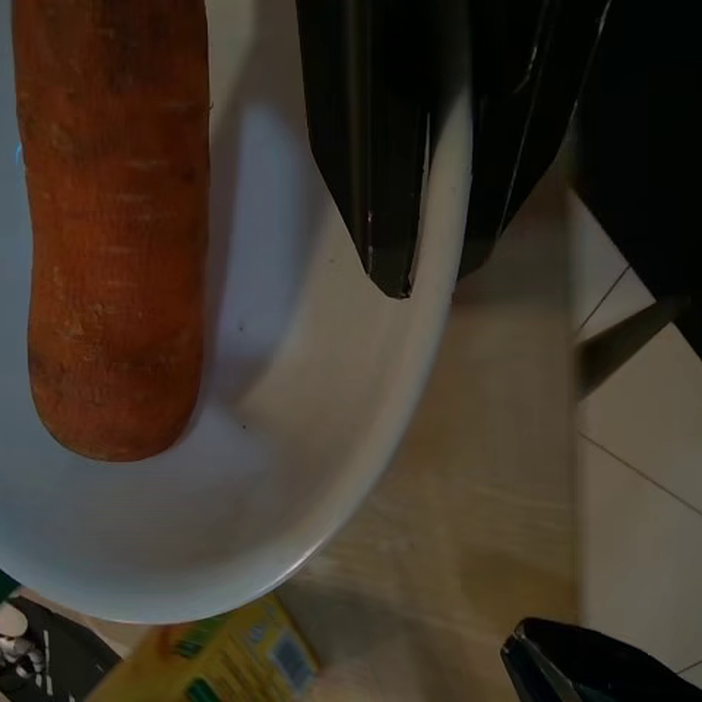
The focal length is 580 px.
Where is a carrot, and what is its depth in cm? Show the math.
Pixel: (116, 221)
Opposite edges: (32, 232), (209, 226)
Size in pixels = sqrt((209 - 32)^2 + (232 - 226)^2) = 177 px
Physical size: about 3.2 cm
Distance from the camera = focal length * physical size / size in pixels = 580 * 3.2 / 177 = 10.5 cm
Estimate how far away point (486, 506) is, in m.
0.211
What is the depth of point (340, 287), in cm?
11.7
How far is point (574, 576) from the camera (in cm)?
20.7
